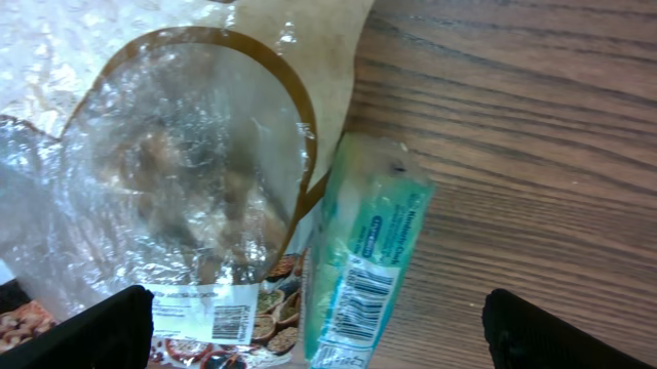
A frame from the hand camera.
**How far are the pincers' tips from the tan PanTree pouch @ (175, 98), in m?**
0.082 meters

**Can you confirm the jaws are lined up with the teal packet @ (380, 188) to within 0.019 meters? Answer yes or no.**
no

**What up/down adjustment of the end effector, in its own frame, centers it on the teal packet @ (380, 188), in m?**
up: 0.032 meters

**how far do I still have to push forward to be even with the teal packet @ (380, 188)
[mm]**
10 millimeters

